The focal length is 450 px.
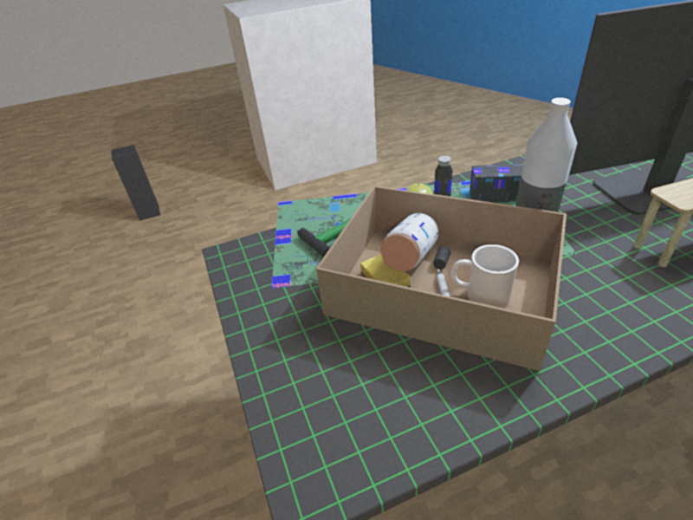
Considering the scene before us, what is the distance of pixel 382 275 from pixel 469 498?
0.774 metres

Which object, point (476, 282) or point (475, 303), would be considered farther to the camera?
point (476, 282)

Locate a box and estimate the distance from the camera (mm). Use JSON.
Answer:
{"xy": [495, 183], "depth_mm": 1103}

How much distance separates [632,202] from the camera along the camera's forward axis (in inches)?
42.34

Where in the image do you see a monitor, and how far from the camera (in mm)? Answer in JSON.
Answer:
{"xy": [636, 101], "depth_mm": 952}

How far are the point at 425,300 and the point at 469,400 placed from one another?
173 mm

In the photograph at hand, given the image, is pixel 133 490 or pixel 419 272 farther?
pixel 133 490

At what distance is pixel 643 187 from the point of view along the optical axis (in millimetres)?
1120

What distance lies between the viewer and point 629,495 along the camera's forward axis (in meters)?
1.231

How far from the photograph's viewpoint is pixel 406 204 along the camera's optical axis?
100.7 centimetres

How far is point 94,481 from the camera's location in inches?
54.42

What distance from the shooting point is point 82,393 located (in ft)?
5.389

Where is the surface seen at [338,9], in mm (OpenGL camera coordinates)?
(-41, 1236, -2220)

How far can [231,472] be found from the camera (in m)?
1.369

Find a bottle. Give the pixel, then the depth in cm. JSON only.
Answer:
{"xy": [443, 177], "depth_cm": 112.4}

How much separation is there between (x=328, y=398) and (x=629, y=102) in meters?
0.868

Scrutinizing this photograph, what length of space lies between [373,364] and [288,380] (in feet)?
0.490

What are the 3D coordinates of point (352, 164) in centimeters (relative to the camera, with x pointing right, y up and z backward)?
(3.5, 58.9, -276.0)

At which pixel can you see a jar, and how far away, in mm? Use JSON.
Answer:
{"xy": [409, 242], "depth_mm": 856}

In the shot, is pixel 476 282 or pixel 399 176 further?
pixel 399 176

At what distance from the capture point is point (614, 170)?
47.73 inches
